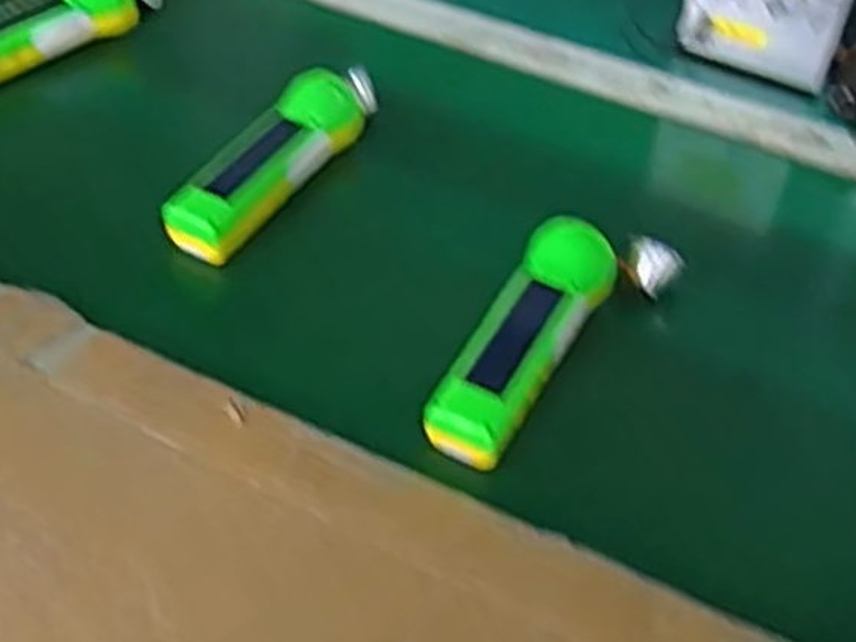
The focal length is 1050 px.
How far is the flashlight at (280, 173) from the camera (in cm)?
72.5
